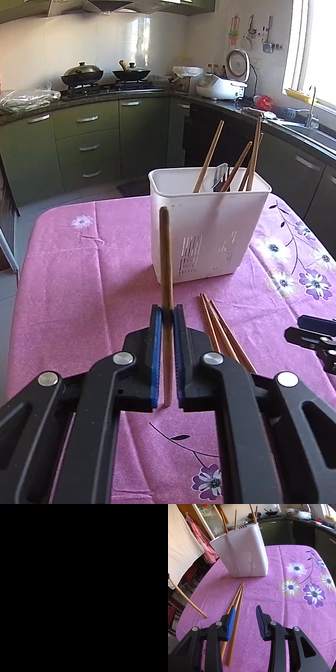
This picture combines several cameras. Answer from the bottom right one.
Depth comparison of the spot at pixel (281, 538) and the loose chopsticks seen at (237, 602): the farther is the spot at pixel (281, 538).
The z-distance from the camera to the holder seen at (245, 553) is 193 mm.
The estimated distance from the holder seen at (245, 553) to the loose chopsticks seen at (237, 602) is 134 mm.
